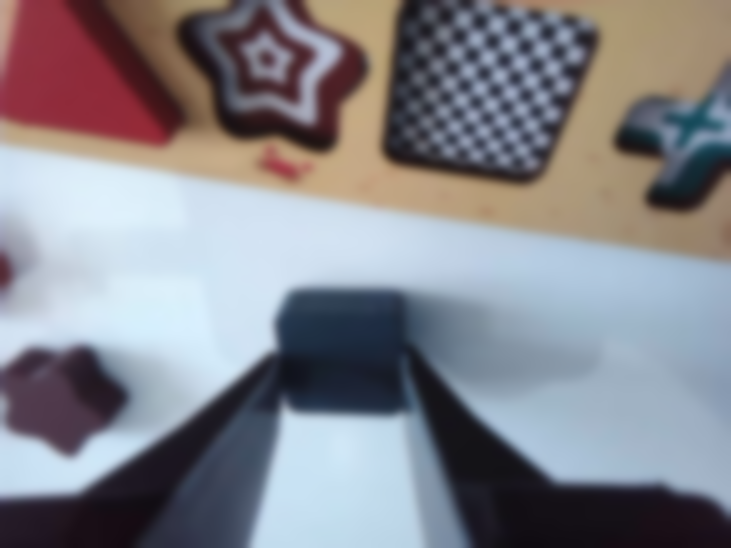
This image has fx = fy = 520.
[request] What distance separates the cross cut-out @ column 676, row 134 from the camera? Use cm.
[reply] 10.4
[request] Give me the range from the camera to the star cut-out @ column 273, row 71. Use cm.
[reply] 10.5
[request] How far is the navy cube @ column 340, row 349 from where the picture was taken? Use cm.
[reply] 12.3
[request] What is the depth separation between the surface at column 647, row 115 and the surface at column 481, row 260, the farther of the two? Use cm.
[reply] 3.0
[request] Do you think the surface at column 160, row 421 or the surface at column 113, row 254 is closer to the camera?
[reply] surface at column 113, row 254
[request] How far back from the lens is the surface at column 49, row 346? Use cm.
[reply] 15.8
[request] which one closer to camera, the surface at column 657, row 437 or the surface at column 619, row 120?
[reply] surface at column 619, row 120
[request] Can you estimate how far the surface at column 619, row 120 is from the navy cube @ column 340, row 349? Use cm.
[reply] 7.6
